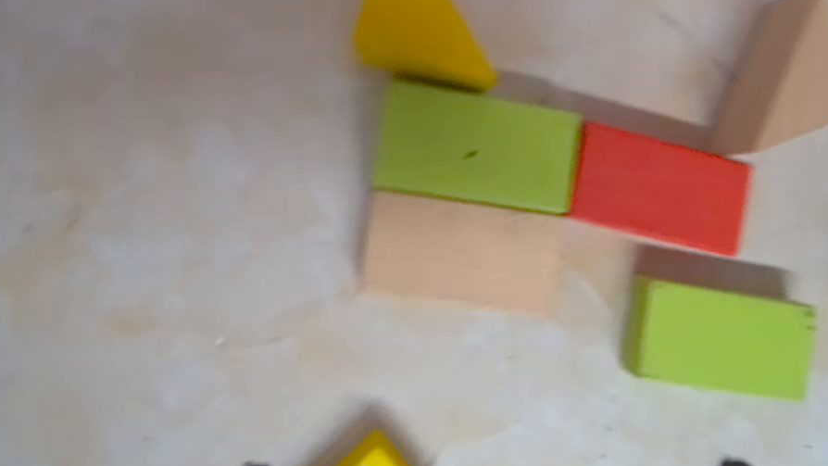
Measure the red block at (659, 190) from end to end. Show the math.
True span ≈ 5.7 cm
Edges: (577, 170), (744, 211)
Span in the image = √((744 − 577)² + (211 − 170)²) = 172 px
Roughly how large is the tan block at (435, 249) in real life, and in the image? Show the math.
True span ≈ 5.9 cm
Edges: (365, 239), (561, 267)
Span in the image = √((561 − 365)² + (267 − 239)²) = 198 px
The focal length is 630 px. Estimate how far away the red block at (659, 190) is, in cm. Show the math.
Depth = focal length × true span / span in the image = 630 × 5.7 / 172 = 20.9 cm
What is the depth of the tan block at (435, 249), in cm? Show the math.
Depth = focal length × true span / span in the image = 630 × 5.9 / 198 = 18.8 cm
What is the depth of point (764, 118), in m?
0.19
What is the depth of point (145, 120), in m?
0.18
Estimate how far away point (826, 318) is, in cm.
22.5
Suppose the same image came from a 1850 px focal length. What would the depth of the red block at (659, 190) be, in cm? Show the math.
Depth = focal length × true span / span in the image = 1850 × 5.7 / 172 = 61.3 cm
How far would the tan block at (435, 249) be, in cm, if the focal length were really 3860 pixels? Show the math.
Depth = focal length × true span / span in the image = 3860 × 5.9 / 198 = 115.0 cm
